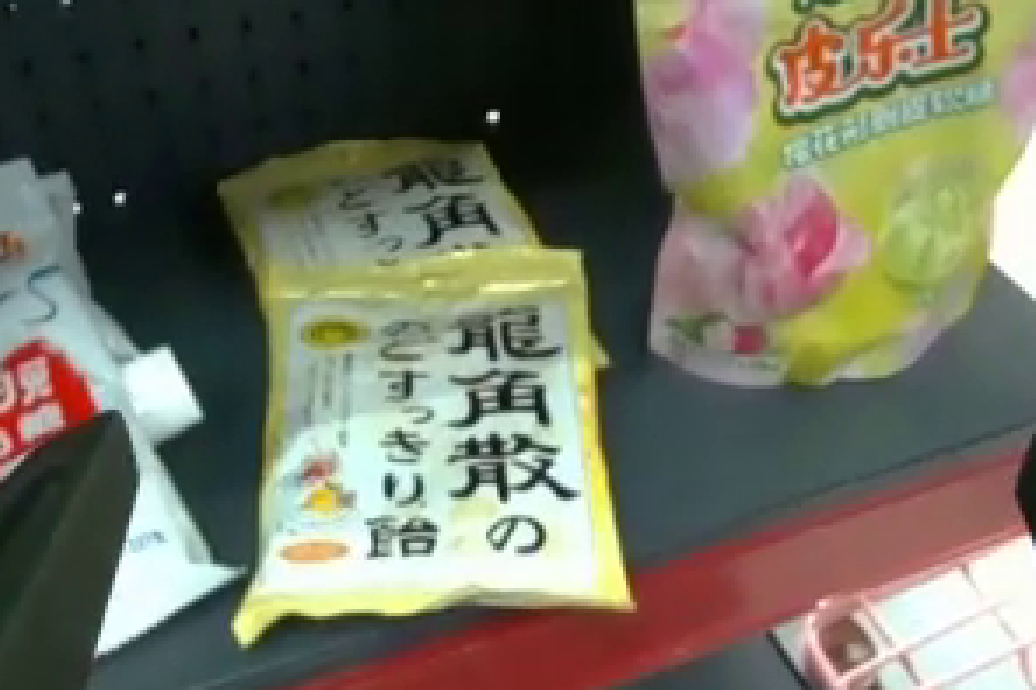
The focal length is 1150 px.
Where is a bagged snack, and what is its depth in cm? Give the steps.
Location: (435, 485)
Edge pixels: (269, 455), (596, 425)
Span in pixels = √((596 - 269)² + (455 - 425)²) = 328 px
Physical span ≈ 12.0 cm
Depth = focal length · physical span / span in pixels = 1150 · 12.0 / 328 = 42.1 cm
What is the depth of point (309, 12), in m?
0.528
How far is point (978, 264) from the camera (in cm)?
48.0
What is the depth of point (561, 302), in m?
0.476
